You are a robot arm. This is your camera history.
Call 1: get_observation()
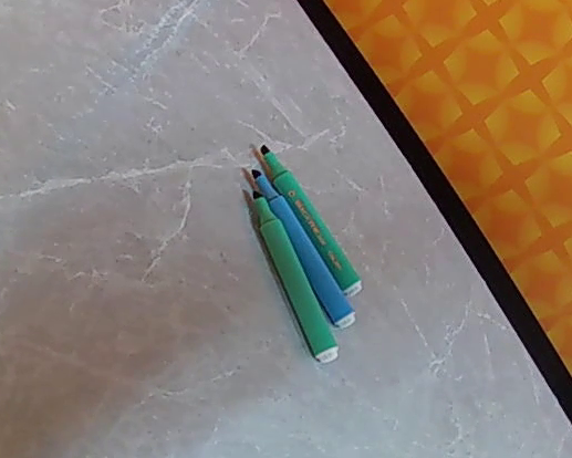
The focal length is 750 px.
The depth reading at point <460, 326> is sixty-two centimetres.
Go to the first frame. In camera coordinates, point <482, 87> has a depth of seventy-four centimetres.
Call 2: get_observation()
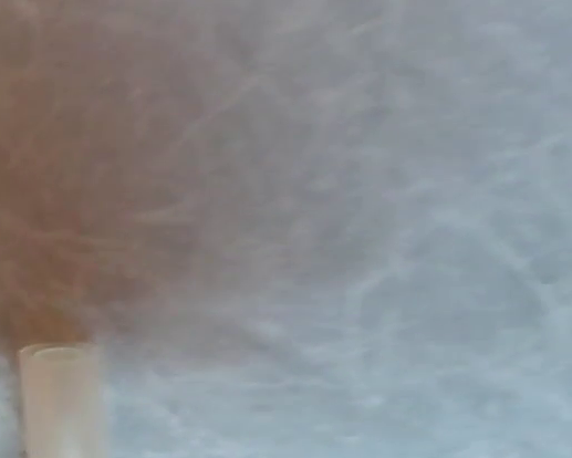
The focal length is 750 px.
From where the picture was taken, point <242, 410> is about fifteen centimetres away.
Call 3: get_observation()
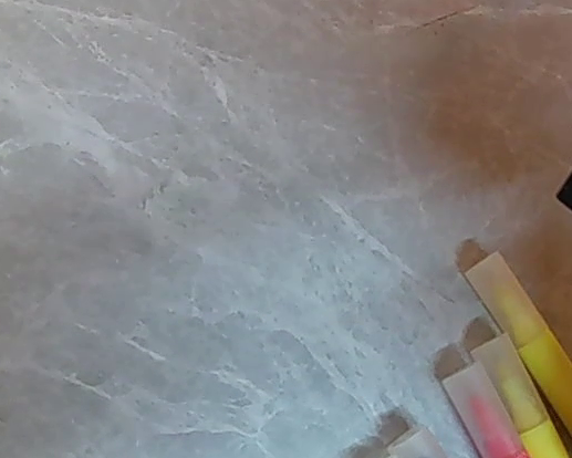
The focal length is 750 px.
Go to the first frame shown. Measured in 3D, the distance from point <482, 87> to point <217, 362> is forty-seven centimetres.
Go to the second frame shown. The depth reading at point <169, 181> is fourteen centimetres.
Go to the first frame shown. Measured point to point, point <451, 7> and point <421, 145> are fifteen centimetres apart.
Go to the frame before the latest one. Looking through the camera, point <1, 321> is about thirteen centimetres away.
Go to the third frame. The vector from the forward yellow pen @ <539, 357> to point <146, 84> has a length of seventeen centimetres.
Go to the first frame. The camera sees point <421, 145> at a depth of seventy-eight centimetres.
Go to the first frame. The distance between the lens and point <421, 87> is seventy-eight centimetres.
